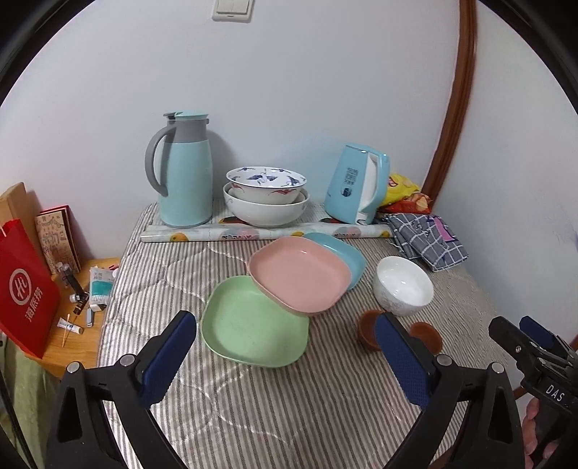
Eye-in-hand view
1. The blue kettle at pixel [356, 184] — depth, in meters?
It's 0.504 m away.
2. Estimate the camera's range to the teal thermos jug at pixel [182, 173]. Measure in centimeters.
Estimated at 37.8 cm.
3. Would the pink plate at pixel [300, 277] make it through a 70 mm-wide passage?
no
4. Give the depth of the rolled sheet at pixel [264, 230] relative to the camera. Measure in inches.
Close to 17.8 in.
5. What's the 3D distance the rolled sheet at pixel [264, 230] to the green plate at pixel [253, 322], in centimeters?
Approximately 20.6 cm.
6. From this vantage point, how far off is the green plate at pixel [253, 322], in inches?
It's 12.0 in away.
